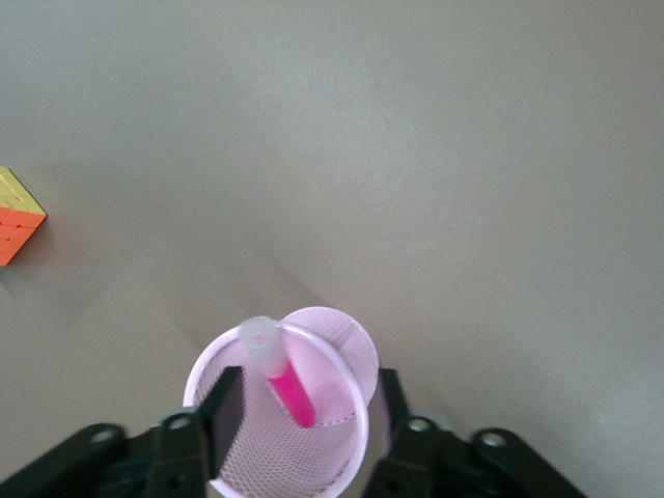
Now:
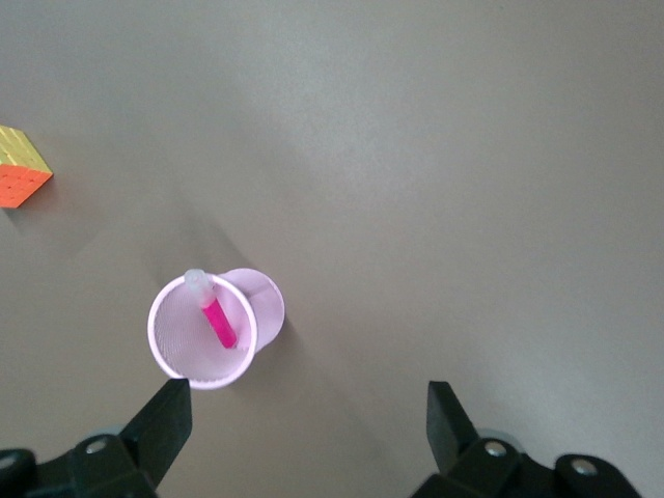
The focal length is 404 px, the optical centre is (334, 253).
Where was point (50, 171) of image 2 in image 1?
[42, 212]
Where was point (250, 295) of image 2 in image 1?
[338, 345]
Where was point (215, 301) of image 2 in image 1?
[288, 365]
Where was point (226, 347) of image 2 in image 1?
[304, 424]
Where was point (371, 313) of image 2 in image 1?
[511, 349]
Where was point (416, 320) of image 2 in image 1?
[583, 351]
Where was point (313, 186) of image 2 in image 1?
[397, 176]
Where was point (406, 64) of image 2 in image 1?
out of view
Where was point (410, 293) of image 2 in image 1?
[567, 311]
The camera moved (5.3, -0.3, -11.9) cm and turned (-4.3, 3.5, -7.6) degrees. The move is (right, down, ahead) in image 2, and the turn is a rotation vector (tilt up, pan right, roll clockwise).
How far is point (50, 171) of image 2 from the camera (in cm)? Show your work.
In image 1: (42, 212)
Lens distortion: small
Without the rotation = (42, 212) rotated by (4.3, -3.5, 7.6) degrees = (9, 136)
Shift in x = 9 − 50 = -41 px
Pixels from centre = 9 − 334 = -325 px
Depth = (focal length × move right − pixels from centre × move ahead) / shift = (404 × 5.3 − (-325) × (-11.9)) / (-41) = (2141.2 − 3867.5) / (-41) = -1726.3 / (-41) = 42.1 cm
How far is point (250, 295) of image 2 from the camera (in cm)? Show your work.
In image 1: (338, 345)
Lens distortion: small
Without the rotation = (338, 345) rotated by (4.3, -3.5, 7.6) degrees = (303, 312)
Shift in x = 303 − 250 = 53 px
Pixels from centre = 303 − 334 = -31 px
Depth = (focal length × move right − pixels from centre × move ahead) / shift = (404 × 5.3 − (-31) × (-11.9)) / 53 = (2141.2 − 368.9) / 53 = 1772.3 / 53 = 33.4 cm
